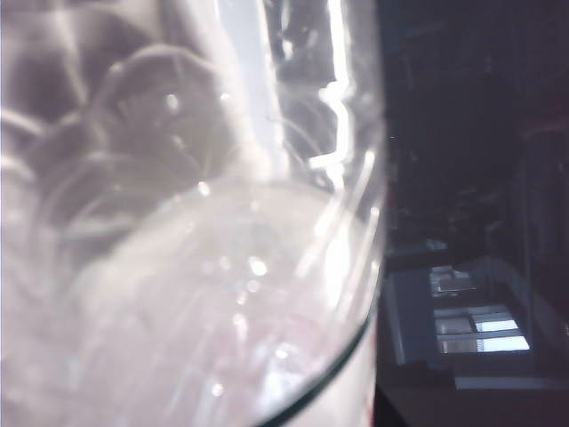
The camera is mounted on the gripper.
1. Tell me the distance between point x=515, y=44 and point x=413, y=124.
[A] 117 millimetres
[B] 196 millimetres
A
2. Could you estimate how far point x=548, y=43 is from the camera?
[A] 824 millimetres
[B] 383 millimetres
B
3. Checking: how far is point x=413, y=124 from my camera right now?
[A] 423 millimetres
[B] 628 millimetres
A
4. Distance of point x=515, y=44 from the lens?
[A] 390 millimetres
[B] 709 millimetres
A
5. i need the depth for point x=540, y=21
[A] 604 millimetres
[B] 382 millimetres
B
